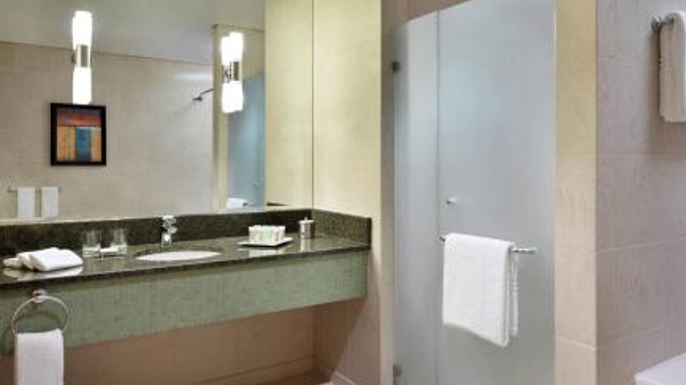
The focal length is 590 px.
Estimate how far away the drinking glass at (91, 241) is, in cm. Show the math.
Edge pixels: (91, 229), (91, 257)
True size ≈ 11.5 cm
Apparent size = 257 - 229 = 28 px
Depth = focal length × true size / apparent size = 590 × 11.5 / 28 = 242.3 cm
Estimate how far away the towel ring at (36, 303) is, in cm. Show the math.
Edge pixels: (12, 314), (70, 313)
True size ≈ 18.7 cm
Apparent size = √((70 - 12)² + (314 - 313)²) = 58 px
Depth = focal length × true size / apparent size = 590 × 18.7 / 58 = 190.2 cm
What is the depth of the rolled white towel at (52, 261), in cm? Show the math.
Edge pixels: (29, 265), (80, 256)
True size ≈ 18.5 cm
Apparent size = √((80 - 29)² + (265 - 256)²) = 52 px
Depth = focal length × true size / apparent size = 590 × 18.5 / 52 = 209.9 cm
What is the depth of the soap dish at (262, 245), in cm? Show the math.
Edge pixels: (238, 245), (292, 241)
True size ≈ 24.9 cm
Apparent size = √((292 - 238)² + (245 - 241)²) = 54 px
Depth = focal length × true size / apparent size = 590 × 24.9 / 54 = 272.1 cm
